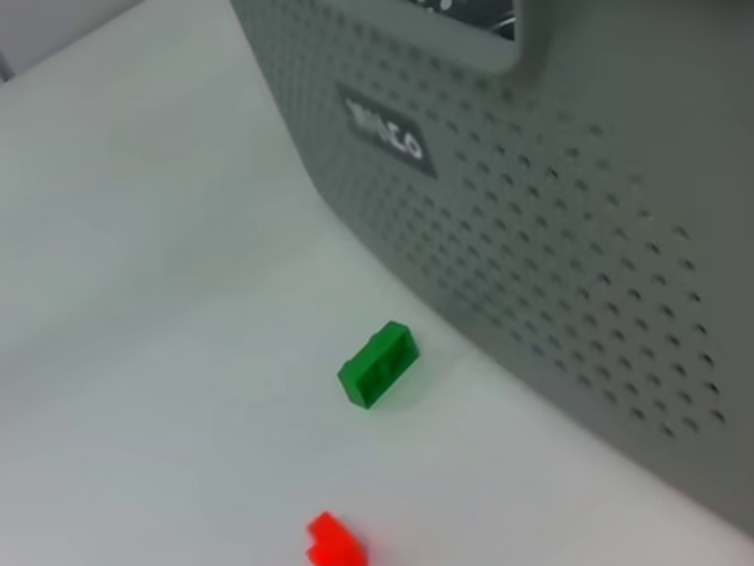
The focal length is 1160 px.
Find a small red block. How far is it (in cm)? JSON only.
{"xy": [336, 551], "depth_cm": 37.0}
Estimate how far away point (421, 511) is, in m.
0.385
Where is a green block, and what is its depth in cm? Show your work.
Location: (392, 350)
Edges: (348, 395), (410, 332)
Size in the image = √((410 − 348)² + (395 − 332)²) = 88 px
True size ≈ 3.3 cm
Depth = focal length × true size / size in the image = 1160 × 3.3 / 88 = 43.5 cm
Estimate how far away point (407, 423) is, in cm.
41.6
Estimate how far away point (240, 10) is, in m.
0.461
